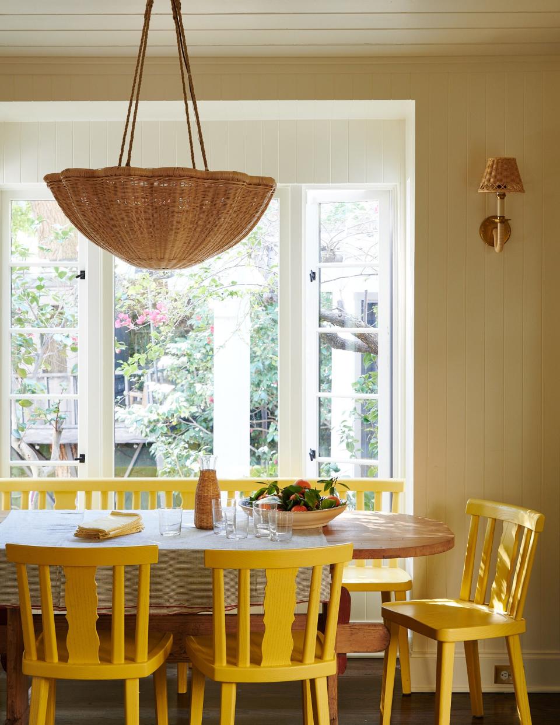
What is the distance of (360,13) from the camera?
109 inches

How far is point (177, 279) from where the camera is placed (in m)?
3.64

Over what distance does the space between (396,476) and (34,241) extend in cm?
210

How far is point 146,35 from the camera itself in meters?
2.15

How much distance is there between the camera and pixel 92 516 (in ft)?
9.29

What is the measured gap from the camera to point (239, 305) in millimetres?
3646

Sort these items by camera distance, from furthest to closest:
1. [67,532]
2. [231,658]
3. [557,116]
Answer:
[557,116] > [67,532] > [231,658]

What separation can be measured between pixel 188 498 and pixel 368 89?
1.96 m

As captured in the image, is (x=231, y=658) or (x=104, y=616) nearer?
(x=231, y=658)

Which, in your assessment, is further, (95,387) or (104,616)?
(95,387)

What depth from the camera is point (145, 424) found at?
3652 millimetres

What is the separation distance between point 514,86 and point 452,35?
0.38 m

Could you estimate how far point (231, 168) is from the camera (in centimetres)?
356

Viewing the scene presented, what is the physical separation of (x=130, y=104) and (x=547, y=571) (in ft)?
8.05

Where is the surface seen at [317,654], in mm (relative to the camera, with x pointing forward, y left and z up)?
(2189, -109, -859)

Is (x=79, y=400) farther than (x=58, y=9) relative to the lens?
Yes

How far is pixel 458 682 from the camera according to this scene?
3111 mm

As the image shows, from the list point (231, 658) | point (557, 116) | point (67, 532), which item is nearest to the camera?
point (231, 658)

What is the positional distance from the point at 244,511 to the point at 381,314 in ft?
4.44

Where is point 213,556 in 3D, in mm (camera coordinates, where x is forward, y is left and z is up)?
(1978, 178, -517)

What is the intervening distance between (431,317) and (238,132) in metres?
1.30

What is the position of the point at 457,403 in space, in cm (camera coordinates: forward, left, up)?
(314, -75, -17)

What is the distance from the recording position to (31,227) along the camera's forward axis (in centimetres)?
362
